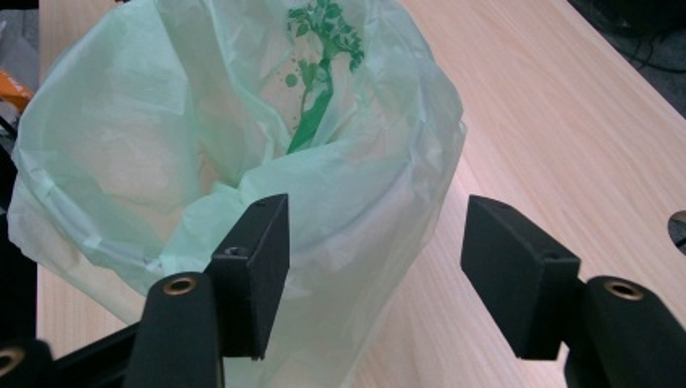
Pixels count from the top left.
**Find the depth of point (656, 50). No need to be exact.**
Roughly 136 cm

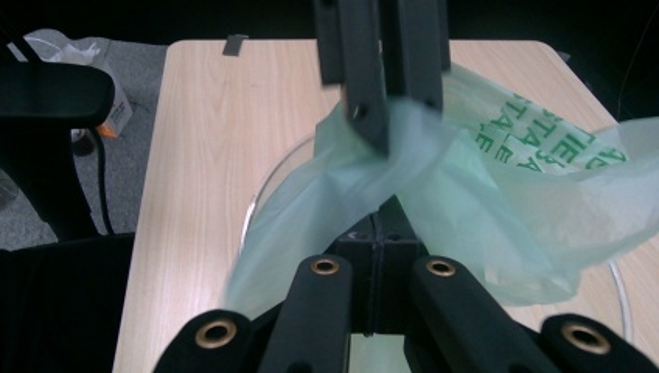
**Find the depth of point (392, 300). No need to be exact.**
Roughly 8 cm

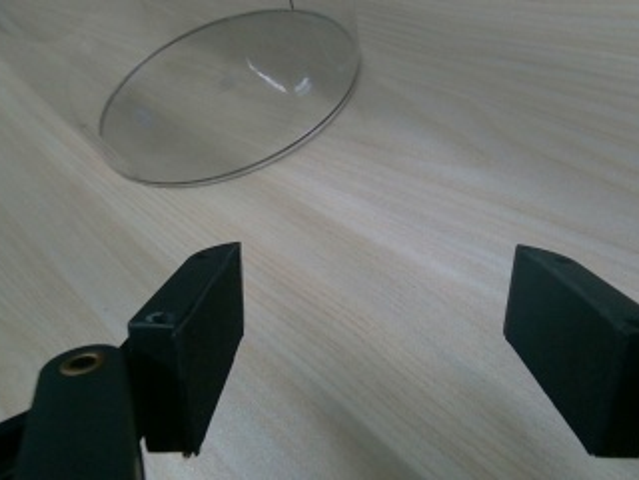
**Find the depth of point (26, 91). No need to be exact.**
Roughly 28 cm

